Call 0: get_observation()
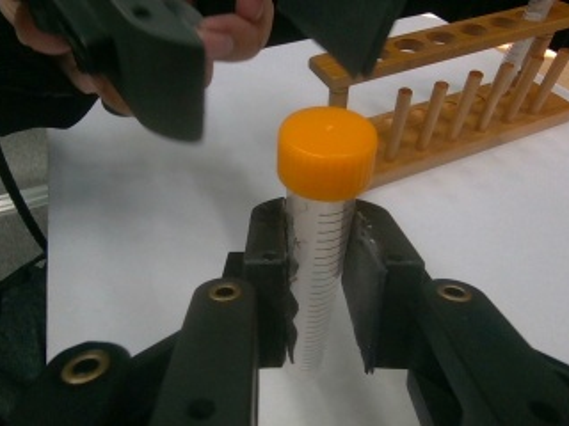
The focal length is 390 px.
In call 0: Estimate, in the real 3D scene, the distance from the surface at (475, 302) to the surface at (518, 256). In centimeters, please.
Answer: 22.7 centimeters
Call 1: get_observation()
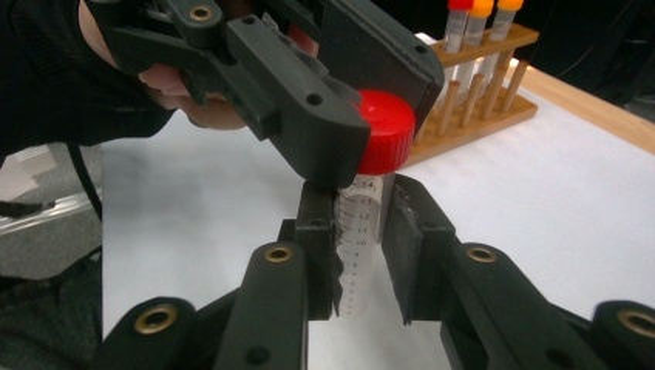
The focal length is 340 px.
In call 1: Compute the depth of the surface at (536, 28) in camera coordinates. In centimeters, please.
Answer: 124.2 centimeters
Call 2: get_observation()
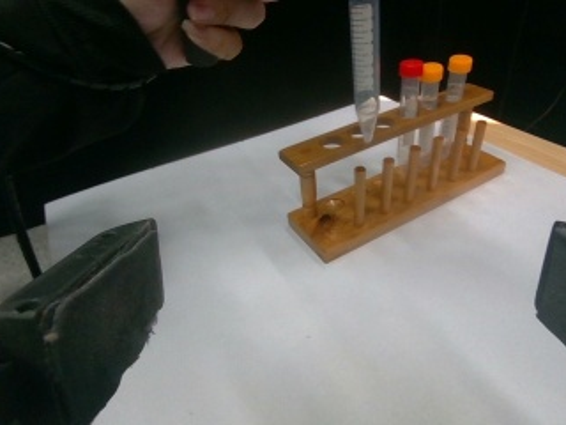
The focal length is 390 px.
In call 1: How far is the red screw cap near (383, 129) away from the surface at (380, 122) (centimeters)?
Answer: 0.2 centimeters
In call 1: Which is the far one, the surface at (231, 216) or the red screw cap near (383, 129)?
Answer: The surface at (231, 216)
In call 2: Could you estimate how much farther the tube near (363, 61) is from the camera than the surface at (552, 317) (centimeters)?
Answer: 14.3 centimeters
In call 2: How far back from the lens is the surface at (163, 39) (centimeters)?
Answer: 27.3 centimeters
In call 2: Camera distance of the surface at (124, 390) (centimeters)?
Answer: 26.6 centimeters
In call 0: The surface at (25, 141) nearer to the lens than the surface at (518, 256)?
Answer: No
